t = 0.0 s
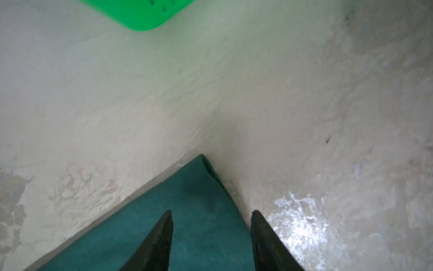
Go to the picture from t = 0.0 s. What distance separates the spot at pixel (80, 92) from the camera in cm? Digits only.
13.9

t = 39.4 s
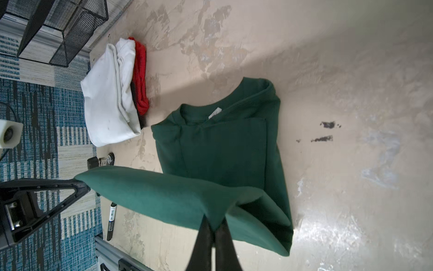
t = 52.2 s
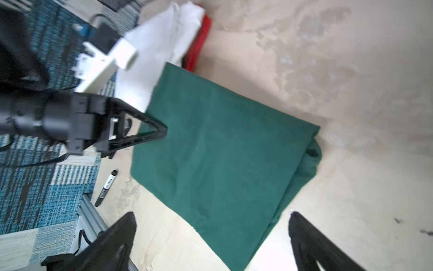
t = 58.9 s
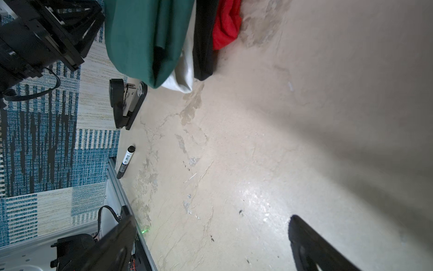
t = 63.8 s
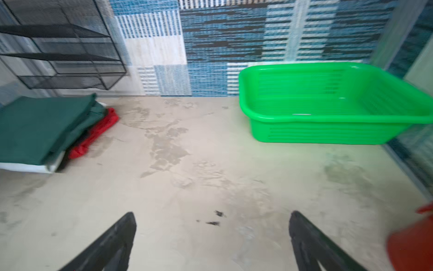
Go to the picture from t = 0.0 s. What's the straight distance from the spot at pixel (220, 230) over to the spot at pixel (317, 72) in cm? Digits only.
13.0

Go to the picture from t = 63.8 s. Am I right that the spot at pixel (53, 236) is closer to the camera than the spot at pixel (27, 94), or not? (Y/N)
Y

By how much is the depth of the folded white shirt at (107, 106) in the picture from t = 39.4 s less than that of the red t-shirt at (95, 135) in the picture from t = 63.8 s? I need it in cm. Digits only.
6.2

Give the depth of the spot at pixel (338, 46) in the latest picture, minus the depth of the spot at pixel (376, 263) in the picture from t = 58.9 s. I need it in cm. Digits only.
35.0

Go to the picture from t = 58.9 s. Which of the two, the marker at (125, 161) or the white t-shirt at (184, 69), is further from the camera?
marker

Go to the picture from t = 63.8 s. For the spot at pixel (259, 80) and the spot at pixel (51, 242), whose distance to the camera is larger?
spot at pixel (259, 80)

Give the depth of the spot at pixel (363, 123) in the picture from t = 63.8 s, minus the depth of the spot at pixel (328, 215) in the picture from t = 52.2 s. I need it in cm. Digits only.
12.3

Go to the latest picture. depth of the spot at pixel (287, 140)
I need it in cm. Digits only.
38.2

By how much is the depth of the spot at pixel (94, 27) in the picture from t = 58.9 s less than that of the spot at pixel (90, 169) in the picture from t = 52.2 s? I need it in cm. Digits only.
34.3

